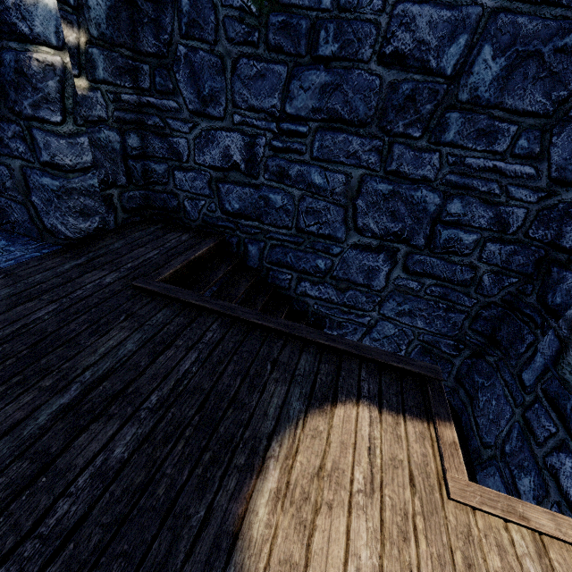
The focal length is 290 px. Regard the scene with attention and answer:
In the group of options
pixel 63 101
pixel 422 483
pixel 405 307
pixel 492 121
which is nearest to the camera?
pixel 422 483

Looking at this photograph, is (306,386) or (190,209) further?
(190,209)

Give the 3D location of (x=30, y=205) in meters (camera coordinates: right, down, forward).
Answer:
(-3.17, -1.00, 3.55)

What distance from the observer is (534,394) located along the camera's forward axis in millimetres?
3285

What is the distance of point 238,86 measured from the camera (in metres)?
3.78

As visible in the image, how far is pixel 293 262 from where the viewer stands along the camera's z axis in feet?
15.5

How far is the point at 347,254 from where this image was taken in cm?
440

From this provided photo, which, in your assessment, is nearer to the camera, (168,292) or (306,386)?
(306,386)

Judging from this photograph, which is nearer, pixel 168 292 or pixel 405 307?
pixel 168 292

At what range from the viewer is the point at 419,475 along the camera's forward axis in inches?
74.8

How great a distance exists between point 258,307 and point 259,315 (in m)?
1.26

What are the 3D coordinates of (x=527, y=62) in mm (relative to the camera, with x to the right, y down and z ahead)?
(2496, -2312, 2953)

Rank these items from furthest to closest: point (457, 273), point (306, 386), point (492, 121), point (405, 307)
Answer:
point (405, 307) → point (457, 273) → point (492, 121) → point (306, 386)

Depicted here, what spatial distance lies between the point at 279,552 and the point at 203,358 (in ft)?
4.68

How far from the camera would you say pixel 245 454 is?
1.84m

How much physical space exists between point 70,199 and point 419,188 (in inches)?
171

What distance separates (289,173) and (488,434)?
4.51m

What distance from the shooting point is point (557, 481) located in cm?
272

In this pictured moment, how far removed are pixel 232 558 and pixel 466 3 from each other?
4.91 metres

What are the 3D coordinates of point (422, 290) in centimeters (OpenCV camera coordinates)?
(206, 6, 433)

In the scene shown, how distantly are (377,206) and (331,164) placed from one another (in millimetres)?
853

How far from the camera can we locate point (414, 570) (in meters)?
1.47

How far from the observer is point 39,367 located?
2.15 metres
